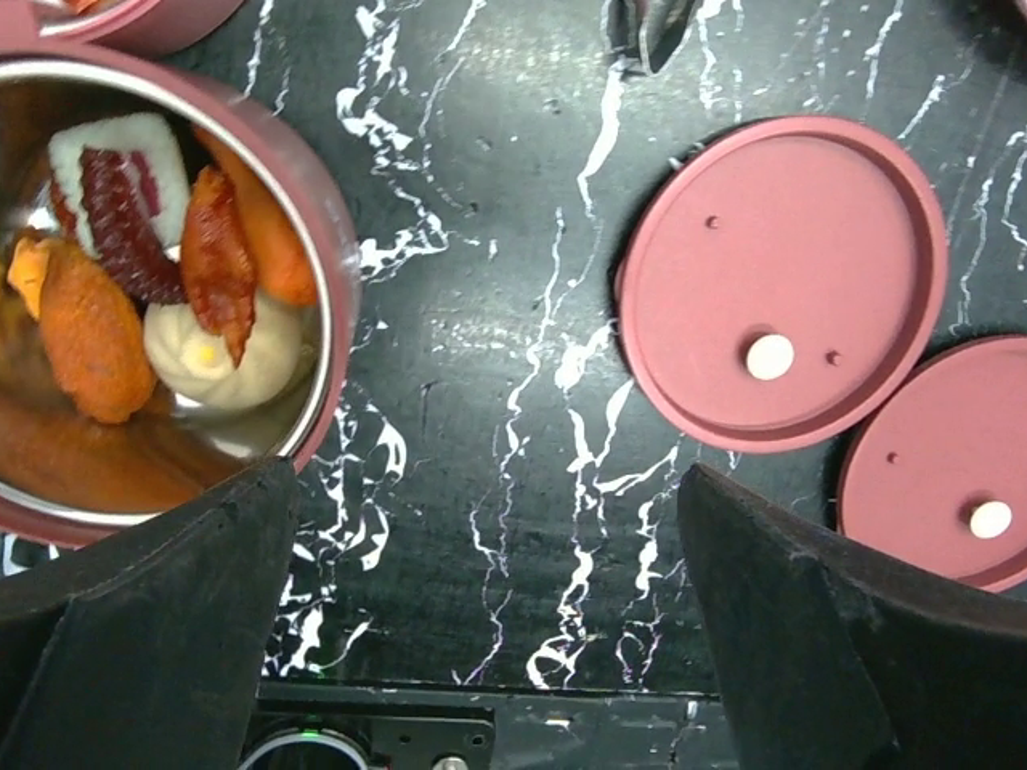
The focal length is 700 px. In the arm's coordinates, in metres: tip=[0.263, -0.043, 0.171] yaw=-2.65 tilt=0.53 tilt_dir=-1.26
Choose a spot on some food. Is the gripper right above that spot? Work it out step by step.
Food: pixel (190, 356)
Where the gripper would land: (451, 305)
Error right in the picture ≈ -0.097 m
Error up in the picture ≈ -0.007 m
Picture right, in the arm's axes = (cos(yaw), sin(yaw)) = (cos(-2.65), sin(-2.65)) = (-0.882, -0.472)
Picture up, in the arm's axes = (-sin(yaw), cos(yaw)) = (0.472, -0.882)
Move = error right × picture right + error up × picture up = -0.097 × (-0.882, -0.472) + (-0.007) × (0.472, -0.882) = (0.082, 0.052) m
New position = tip + move = (0.263, -0.043) + (0.082, 0.052) = (0.345, 0.009) m
Distance to move = √(0.082² + 0.052²) = 0.097 m
Lined up (within 0.02 m)? 0.097 ≥ 0.02, so no
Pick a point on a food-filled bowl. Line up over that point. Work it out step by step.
Food-filled bowl: pixel (61, 380)
Where the gripper would land: (451, 305)
Error right in the picture ≈ -0.144 m
Error up in the picture ≈ -0.015 m
Picture right, in the arm's axes = (cos(yaw), sin(yaw)) = (cos(-2.65), sin(-2.65)) = (-0.882, -0.472)
Picture up, in the arm's axes = (-sin(yaw), cos(yaw)) = (0.472, -0.882)
Move = error right × picture right + error up × picture up = -0.144 × (-0.882, -0.472) + (-0.015) × (0.472, -0.882) = (0.120, 0.081) m
New position = tip + move = (0.263, -0.043) + (0.120, 0.081) = (0.383, 0.038) m
Distance to move = √(0.120² + 0.081²) = 0.145 m
Lined up before moving (within 0.02 m)? 0.145 ≥ 0.02, so no
